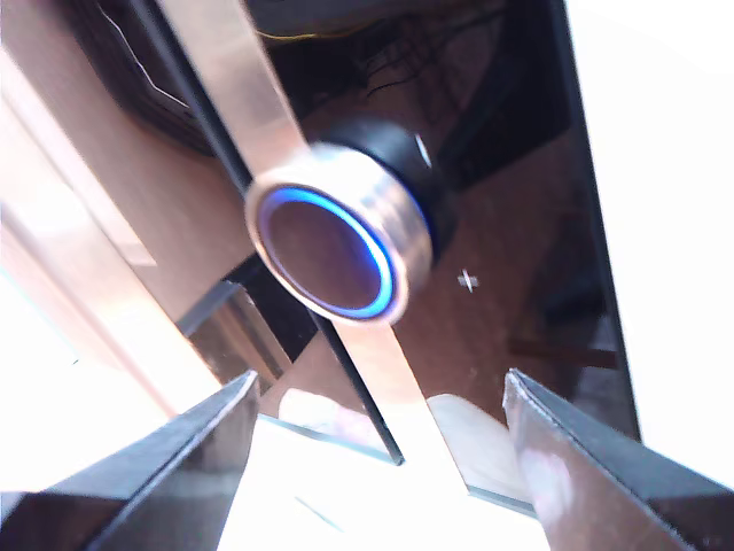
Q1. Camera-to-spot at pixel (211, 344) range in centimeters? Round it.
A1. Approximately 19 centimetres.

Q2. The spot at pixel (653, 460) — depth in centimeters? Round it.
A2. Approximately 9 centimetres.

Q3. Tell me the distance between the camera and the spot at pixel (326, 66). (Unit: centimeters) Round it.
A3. Approximately 12 centimetres.

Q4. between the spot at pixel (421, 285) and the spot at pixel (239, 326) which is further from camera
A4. The spot at pixel (239, 326).

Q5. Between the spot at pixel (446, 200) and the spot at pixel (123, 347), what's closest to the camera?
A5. The spot at pixel (446, 200).

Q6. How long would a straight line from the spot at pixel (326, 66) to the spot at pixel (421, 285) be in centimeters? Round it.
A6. Approximately 6 centimetres.

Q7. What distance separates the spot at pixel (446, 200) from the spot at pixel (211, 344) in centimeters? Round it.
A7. Approximately 11 centimetres.

